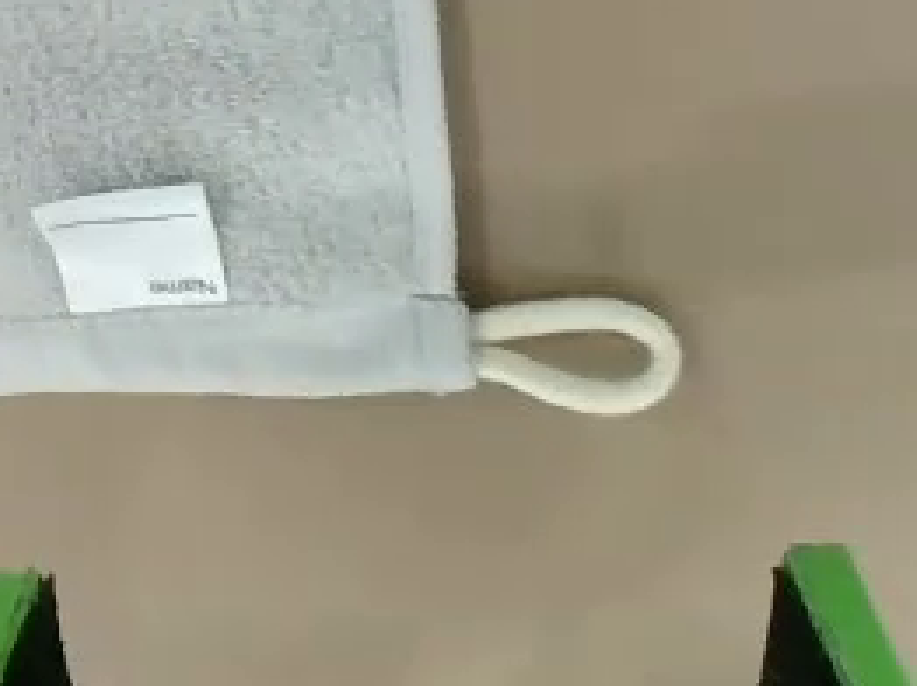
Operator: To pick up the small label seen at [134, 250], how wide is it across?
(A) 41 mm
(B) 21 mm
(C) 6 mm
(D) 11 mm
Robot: (B)
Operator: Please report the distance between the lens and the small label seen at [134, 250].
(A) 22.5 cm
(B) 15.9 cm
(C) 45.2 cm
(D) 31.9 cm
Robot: (A)
